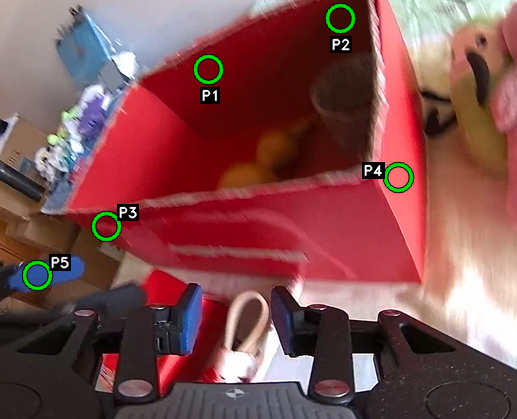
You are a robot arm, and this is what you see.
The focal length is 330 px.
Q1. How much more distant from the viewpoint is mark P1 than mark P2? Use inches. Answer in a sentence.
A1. It's 3.5 inches farther away.

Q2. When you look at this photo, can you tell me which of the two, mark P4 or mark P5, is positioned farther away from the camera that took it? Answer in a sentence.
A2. Mark P5 is further away.

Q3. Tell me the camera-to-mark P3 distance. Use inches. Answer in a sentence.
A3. I'd estimate 10.3 inches.

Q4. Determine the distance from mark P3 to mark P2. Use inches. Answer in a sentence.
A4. It comes to 10.3 inches.

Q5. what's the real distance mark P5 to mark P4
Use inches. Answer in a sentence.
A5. They're about 9.0 inches apart.

